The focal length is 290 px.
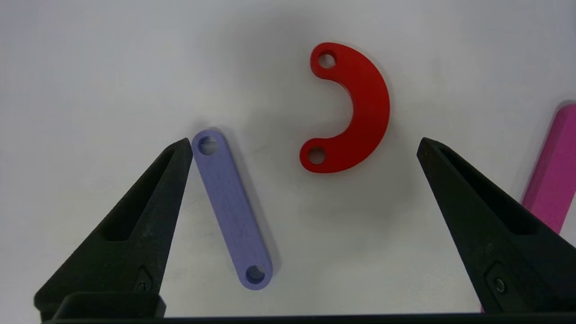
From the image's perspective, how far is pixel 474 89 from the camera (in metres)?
0.159

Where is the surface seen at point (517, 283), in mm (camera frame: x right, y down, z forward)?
(56, 30, 69)

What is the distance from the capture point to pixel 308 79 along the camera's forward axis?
161 millimetres

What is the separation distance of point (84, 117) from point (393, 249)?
0.612 ft

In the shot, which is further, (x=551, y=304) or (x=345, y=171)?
(x=345, y=171)

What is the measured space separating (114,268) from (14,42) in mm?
178

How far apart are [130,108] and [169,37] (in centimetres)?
4.6

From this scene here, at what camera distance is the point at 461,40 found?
0.527ft

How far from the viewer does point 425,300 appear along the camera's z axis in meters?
0.155

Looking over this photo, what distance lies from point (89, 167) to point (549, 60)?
262mm

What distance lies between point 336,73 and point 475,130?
83 millimetres

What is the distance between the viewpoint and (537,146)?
0.157m

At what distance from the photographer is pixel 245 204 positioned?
152mm

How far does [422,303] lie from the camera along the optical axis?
0.509ft

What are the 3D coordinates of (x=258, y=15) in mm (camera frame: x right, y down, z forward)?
(-15, -81, 163)

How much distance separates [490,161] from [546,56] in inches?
2.64

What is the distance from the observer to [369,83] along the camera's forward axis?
151 millimetres

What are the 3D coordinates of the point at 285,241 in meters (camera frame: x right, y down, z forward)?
(0.000, 0.045, 0.157)

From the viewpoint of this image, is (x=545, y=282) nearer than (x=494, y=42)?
Yes

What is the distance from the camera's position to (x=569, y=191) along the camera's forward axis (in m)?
0.149
